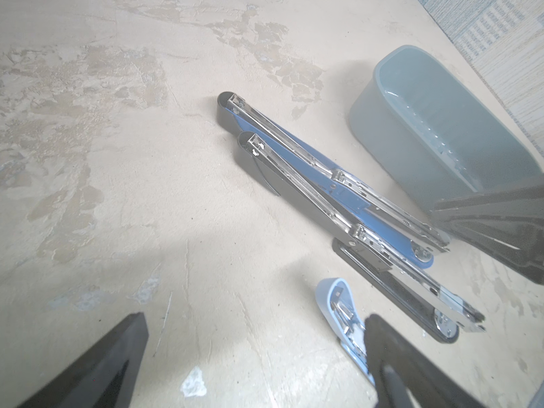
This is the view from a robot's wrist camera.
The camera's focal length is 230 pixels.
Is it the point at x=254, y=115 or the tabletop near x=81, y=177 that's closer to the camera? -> The tabletop near x=81, y=177
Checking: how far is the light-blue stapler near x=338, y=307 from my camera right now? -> 19.2 cm
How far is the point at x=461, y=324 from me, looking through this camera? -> 23.0 cm
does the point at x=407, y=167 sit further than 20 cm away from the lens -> Yes
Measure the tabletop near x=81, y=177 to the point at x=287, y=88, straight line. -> 25.2 cm
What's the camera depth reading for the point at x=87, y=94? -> 20.0 cm
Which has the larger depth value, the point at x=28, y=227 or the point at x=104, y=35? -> The point at x=104, y=35
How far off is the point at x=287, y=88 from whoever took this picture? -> 30.4 cm
